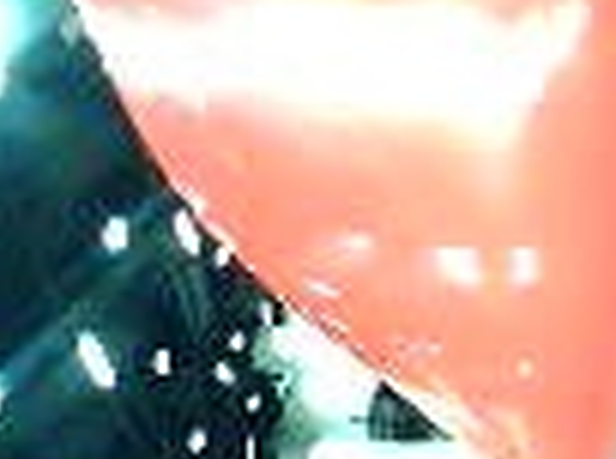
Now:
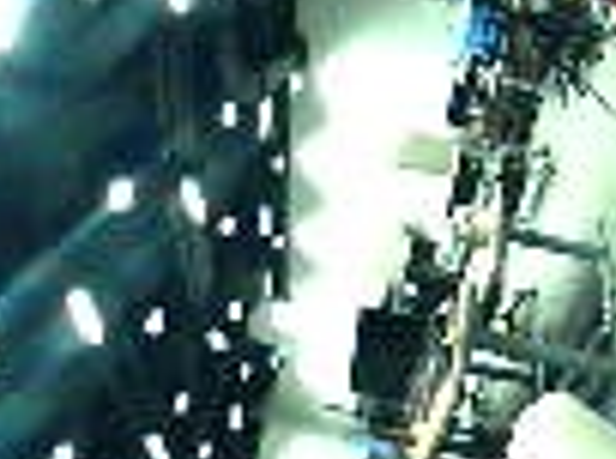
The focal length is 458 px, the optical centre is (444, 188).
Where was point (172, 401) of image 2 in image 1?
[187, 440]
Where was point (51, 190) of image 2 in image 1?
[50, 233]
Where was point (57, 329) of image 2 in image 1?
[68, 377]
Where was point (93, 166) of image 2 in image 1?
[87, 208]
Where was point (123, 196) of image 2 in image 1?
[118, 237]
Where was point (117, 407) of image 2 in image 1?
[134, 453]
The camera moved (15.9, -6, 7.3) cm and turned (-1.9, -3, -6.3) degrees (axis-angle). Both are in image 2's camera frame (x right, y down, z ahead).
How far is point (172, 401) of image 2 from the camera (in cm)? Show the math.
In image 1: (187, 440)
Lens distortion: too large to triangulate
Estimated depth: about 443.7 cm
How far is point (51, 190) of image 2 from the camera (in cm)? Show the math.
In image 1: (50, 233)
Lens distortion: too large to triangulate
Estimated depth: about 270.0 cm
